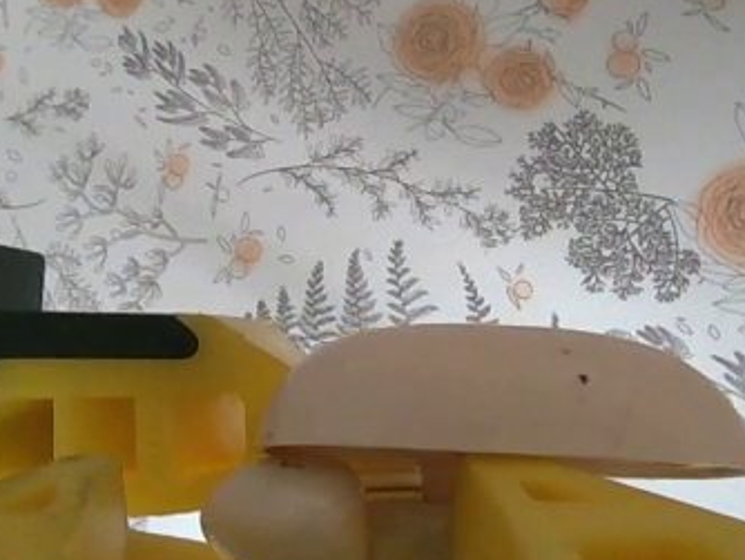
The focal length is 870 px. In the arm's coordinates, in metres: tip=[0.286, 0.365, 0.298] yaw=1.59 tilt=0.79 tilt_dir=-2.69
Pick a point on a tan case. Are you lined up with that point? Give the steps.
Tan case: pixel (516, 404)
Going straight down, the gripper lands at: (287, 489)
Offset right in the picture ≈ 0.025 m
Offset up in the picture ≈ 0.009 m
Picture right, in the arm's axes = (cos(yaw), sin(yaw)) = (cos(1.59), sin(1.59)) = (-0.019, 1.000)
Picture up, in the arm's axes = (-sin(yaw), cos(yaw)) = (-1.000, -0.019)
Move = offset right × picture right + offset up × picture up = 0.025 × (-0.019, 1.000) + 0.009 × (-1.000, -0.019) = (-0.009, 0.025) m
New position = tip + move = (0.286, 0.365) + (-0.009, 0.025) = (0.277, 0.390) m
Distance to move = √((-0.009)² + 0.025²) = 0.027 m
Lined up (within 0.02 m)? 0.027 ≥ 0.02, so no
